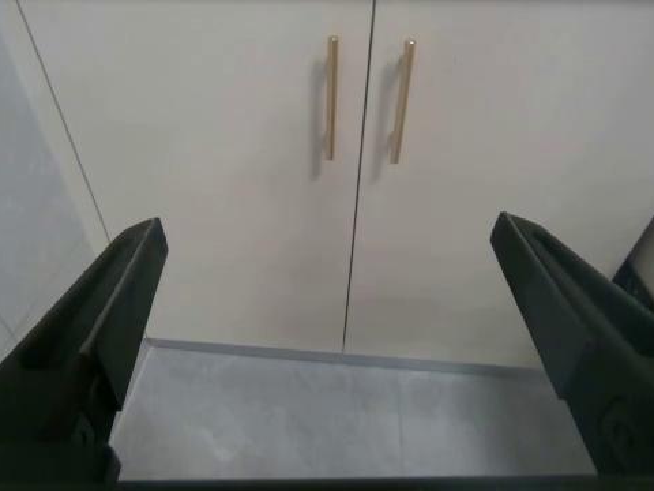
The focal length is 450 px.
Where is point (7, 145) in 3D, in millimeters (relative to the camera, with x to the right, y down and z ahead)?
(-392, -123, 511)

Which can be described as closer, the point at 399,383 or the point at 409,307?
the point at 409,307

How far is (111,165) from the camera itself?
0.595 meters

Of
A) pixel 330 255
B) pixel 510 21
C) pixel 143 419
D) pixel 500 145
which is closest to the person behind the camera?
pixel 510 21

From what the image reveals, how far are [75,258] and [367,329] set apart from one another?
1.664ft

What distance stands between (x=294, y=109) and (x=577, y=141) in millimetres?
341

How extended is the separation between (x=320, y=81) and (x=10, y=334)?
506 mm

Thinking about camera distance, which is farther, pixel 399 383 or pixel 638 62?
pixel 399 383

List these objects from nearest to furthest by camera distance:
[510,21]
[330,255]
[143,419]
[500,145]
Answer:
[510,21] < [500,145] < [330,255] < [143,419]

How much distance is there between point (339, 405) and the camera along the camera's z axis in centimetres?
89.5

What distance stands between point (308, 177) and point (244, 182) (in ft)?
0.293

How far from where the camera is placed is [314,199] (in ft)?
2.047

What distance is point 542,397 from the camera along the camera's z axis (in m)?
0.930

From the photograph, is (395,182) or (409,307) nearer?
(395,182)

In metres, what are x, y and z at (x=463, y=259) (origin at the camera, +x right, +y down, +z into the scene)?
(0.206, 0.022, 0.687)

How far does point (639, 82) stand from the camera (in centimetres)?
49.8

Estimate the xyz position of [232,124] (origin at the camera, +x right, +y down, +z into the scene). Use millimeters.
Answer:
(-121, -152, 550)

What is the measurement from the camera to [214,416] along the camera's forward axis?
34.00 inches

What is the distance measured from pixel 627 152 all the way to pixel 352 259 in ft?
1.249

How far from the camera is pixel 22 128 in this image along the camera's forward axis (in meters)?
0.530

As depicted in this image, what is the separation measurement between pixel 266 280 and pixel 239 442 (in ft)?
1.113

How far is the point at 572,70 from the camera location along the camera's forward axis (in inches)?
19.37

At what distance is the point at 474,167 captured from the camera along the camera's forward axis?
577 mm
